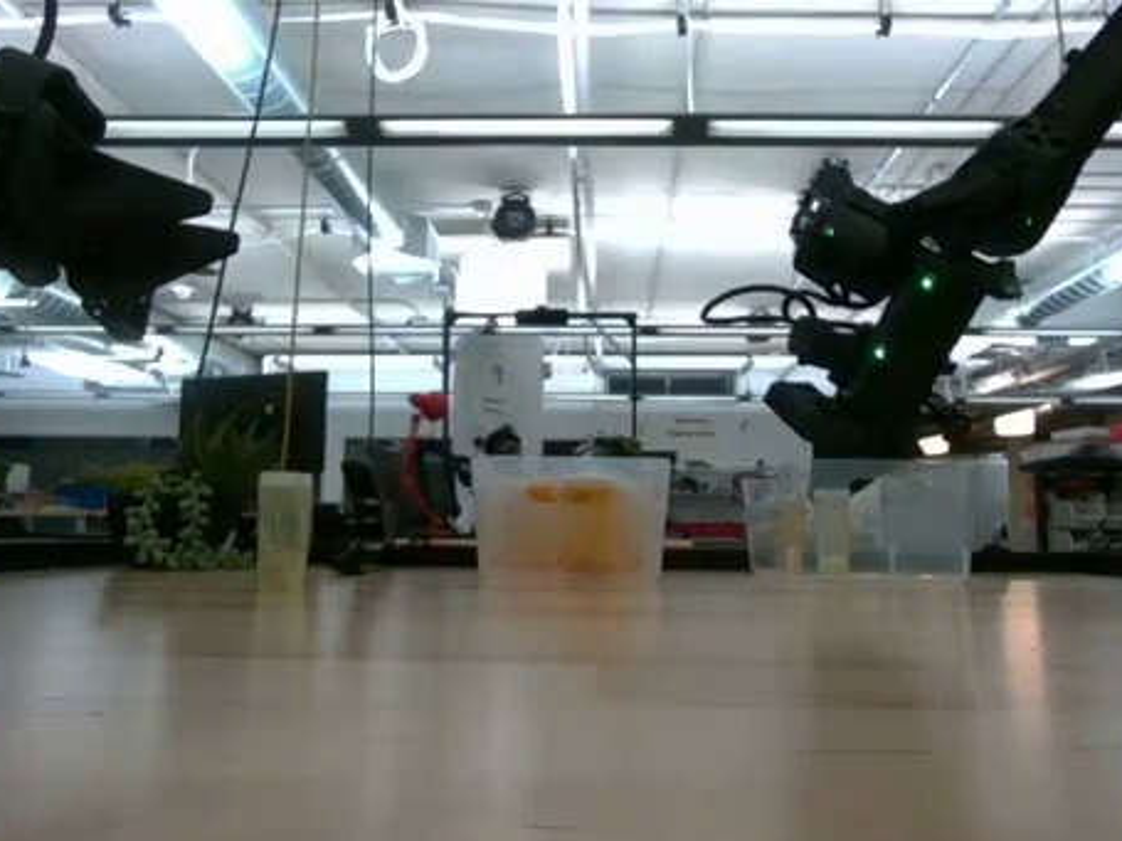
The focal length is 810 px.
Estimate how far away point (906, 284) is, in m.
0.557
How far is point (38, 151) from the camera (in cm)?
35.9
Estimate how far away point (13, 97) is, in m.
0.395
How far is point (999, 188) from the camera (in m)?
0.512
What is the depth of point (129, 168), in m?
0.380
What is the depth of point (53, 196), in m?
0.364
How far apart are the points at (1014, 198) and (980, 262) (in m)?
0.044
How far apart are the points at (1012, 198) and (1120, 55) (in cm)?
10.3
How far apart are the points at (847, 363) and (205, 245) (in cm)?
43.4
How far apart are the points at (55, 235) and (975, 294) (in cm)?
53.2
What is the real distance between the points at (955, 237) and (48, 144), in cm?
56.5
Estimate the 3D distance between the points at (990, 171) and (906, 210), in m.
0.055
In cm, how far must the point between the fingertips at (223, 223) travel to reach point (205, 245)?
2.3
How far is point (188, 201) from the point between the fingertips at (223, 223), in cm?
2.5
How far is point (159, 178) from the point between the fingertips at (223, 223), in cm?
3.5
